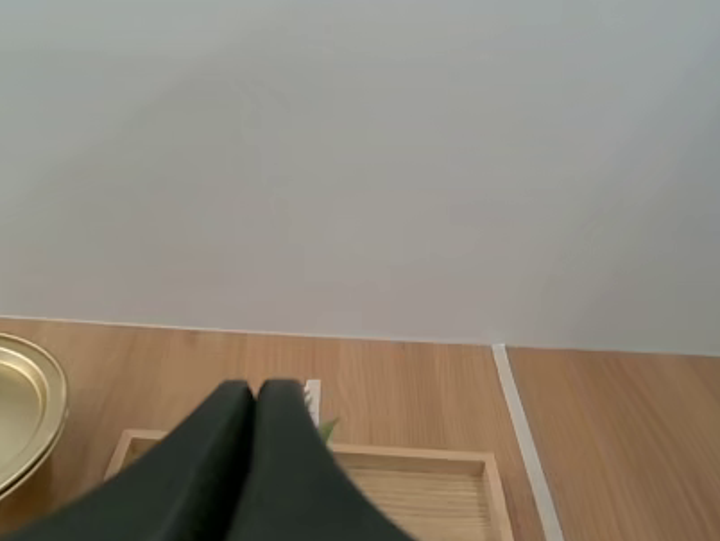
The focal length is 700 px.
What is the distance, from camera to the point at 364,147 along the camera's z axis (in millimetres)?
536

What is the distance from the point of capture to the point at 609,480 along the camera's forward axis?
1.691 feet

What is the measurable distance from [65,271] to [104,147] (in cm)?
12.8

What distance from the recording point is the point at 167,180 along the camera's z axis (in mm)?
548

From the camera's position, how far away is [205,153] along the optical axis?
1.759 ft

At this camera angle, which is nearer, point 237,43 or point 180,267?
point 237,43

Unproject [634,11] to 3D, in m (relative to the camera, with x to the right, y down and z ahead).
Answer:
(0.195, -0.183, 0.483)

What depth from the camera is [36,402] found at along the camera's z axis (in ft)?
1.450

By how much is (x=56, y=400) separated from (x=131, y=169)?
194 millimetres

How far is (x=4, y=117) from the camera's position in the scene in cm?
51.7

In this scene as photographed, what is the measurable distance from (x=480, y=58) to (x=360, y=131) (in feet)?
0.341

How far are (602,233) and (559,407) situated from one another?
147 millimetres

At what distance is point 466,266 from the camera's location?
1.960ft

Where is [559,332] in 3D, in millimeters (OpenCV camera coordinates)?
(180, 55, 637)

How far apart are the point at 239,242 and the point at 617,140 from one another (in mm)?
313

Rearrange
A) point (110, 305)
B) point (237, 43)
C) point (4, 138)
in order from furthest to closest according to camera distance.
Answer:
point (110, 305) → point (4, 138) → point (237, 43)

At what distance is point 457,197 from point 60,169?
320 mm

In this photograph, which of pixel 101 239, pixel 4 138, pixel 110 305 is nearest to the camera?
pixel 4 138

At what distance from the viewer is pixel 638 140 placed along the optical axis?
537 millimetres

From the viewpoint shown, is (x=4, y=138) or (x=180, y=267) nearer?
(x=4, y=138)

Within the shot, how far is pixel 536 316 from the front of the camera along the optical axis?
627 mm

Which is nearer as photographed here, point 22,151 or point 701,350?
point 22,151

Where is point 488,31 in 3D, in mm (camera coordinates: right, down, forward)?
(92, -171, 488)
